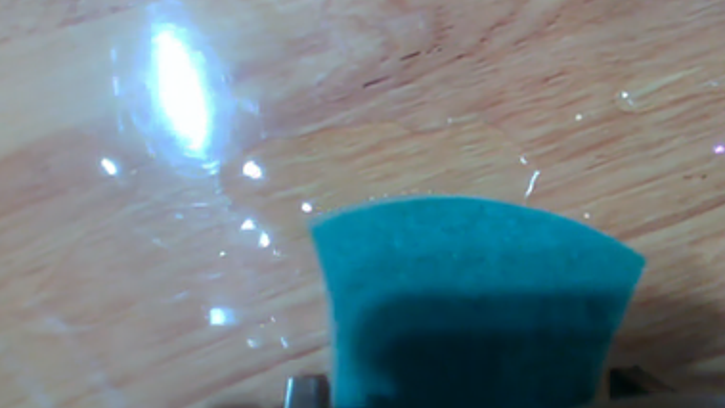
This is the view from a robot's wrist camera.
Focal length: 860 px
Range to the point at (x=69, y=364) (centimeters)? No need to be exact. About 22cm from the camera.
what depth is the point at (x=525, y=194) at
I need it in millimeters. 231mm or so.
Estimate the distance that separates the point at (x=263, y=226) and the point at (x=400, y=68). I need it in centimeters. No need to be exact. Just about 6cm.
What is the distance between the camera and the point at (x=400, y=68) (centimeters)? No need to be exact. Maybe 23cm.
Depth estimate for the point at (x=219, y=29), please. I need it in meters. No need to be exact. About 0.22m.
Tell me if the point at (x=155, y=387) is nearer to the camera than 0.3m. Yes.
